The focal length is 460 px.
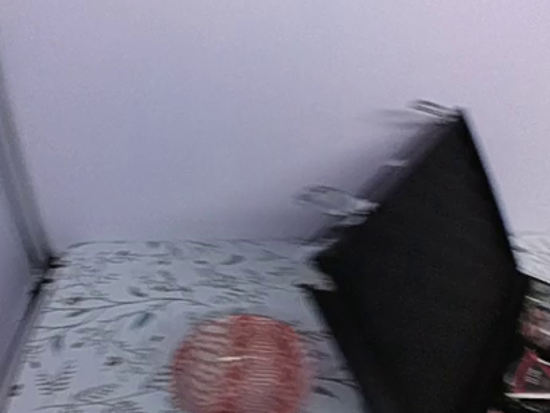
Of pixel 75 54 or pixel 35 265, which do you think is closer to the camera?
pixel 75 54

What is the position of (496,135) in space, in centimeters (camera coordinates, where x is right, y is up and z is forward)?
(27.1, 8.9, 51.2)

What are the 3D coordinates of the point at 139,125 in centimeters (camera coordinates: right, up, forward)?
(-15.1, 9.1, 49.2)

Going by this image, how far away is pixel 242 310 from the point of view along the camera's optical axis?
1.568 ft

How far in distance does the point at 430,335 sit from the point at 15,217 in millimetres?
494

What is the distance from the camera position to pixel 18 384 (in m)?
0.38

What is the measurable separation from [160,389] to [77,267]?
221 mm

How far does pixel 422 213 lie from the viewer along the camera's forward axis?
33.1 cm

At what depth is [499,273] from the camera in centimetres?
43.5

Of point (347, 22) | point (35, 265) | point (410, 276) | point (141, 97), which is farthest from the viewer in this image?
point (35, 265)

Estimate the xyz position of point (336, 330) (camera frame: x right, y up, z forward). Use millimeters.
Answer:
(37, -73, 263)

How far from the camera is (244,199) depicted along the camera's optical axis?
550 millimetres

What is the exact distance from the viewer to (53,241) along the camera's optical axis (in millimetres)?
570

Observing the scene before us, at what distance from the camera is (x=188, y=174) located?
52.7cm

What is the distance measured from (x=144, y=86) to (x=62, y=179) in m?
0.16

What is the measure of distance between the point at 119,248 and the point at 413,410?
41.6cm

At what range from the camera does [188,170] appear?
1.721 ft

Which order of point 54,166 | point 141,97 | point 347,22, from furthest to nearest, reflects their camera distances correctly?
point 54,166, point 141,97, point 347,22

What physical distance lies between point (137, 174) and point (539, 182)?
52.0cm

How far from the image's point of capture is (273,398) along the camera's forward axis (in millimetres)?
372

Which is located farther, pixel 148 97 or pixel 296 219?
pixel 296 219

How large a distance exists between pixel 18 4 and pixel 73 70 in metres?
0.10

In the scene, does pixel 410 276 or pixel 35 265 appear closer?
pixel 410 276
